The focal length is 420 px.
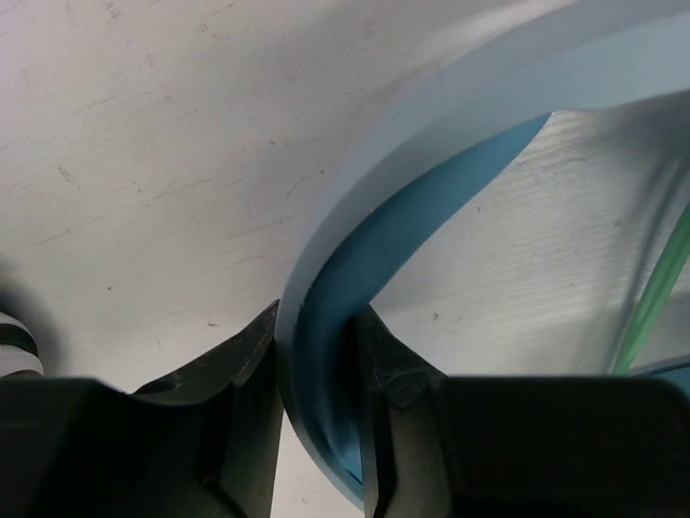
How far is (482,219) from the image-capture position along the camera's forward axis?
0.139 meters

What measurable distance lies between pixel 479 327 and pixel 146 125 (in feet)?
0.458

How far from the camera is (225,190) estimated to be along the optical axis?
0.149 m

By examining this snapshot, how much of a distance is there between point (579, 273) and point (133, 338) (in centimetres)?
18.9

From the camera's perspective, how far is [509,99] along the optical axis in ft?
0.201

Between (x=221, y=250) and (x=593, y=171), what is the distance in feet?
0.423

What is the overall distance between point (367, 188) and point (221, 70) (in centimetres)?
8.1

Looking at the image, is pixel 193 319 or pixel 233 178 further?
pixel 193 319

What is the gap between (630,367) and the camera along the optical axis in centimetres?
15.9

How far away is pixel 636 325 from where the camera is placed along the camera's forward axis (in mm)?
149

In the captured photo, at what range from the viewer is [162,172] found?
0.150 metres

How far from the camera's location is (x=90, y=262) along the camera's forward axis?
0.178m

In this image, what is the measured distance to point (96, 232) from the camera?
169 mm

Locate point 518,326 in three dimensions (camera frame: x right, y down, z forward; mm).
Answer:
(68, 24, 158)

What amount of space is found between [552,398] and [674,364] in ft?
0.549

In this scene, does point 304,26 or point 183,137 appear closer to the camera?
point 304,26

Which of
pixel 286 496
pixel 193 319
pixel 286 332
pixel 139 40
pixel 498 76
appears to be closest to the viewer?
pixel 498 76

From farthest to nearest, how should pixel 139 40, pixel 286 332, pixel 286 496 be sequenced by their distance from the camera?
pixel 286 496 → pixel 139 40 → pixel 286 332

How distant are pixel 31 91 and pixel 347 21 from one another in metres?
0.110

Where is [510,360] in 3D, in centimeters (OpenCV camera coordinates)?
(6.9, 3.9, 16.7)

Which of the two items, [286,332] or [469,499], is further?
[286,332]

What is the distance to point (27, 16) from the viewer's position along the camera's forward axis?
0.129 metres

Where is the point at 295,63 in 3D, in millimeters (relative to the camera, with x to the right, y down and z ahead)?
(-12, -59, 124)
